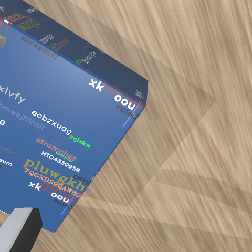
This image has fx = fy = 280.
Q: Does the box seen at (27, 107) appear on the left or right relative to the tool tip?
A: left
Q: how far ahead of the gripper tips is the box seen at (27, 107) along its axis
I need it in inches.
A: 0.7 inches
